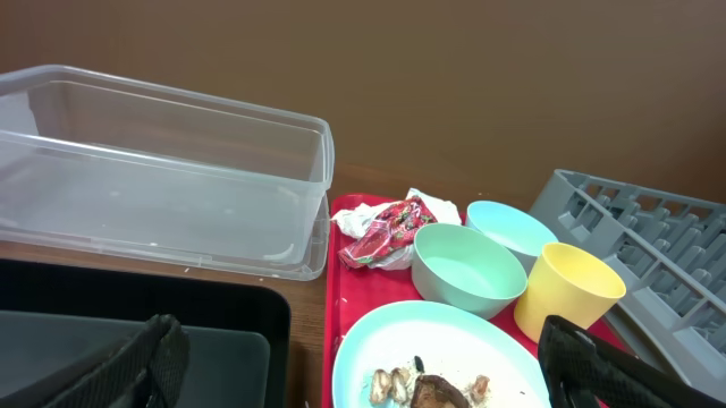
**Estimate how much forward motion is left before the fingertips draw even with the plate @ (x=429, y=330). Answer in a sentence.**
Counting only the direction the gripper points, the plate @ (x=429, y=330) is ahead of the jaw tips by 17.5 centimetres.

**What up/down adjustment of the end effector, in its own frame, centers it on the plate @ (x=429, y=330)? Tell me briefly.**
Shift 17.3 centimetres down.

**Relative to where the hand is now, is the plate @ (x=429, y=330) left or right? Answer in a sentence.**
To reach the plate @ (x=429, y=330), the hand has to go right.

